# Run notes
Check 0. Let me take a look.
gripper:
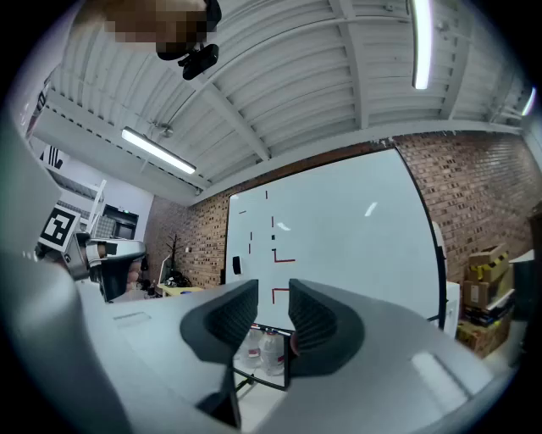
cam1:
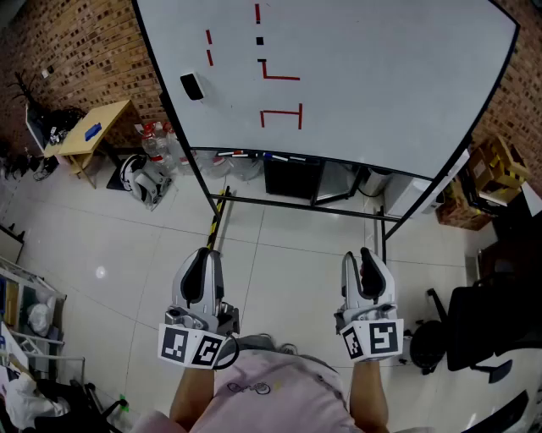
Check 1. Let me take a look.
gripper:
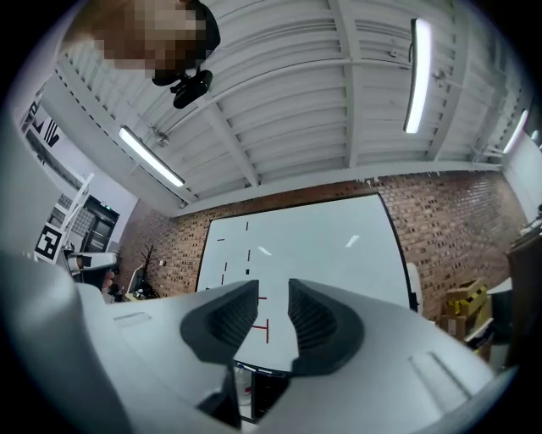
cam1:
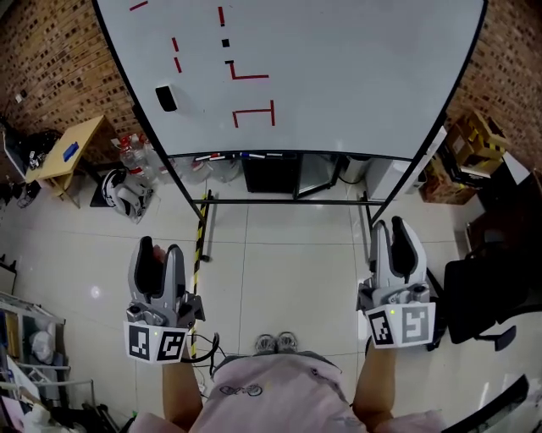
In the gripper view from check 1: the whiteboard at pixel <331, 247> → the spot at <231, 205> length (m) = 1.79
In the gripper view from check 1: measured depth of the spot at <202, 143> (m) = 1.60
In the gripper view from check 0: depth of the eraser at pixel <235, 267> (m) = 0.76
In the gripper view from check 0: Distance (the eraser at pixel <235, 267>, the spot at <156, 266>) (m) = 4.51
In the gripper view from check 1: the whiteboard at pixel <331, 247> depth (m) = 0.59
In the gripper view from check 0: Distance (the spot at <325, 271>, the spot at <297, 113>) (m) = 1.85
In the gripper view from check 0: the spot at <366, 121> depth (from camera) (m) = 1.24
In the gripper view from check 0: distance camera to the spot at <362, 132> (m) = 1.33
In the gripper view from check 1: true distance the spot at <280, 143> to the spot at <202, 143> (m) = 1.14
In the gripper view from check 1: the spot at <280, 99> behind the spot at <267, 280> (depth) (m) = 0.52
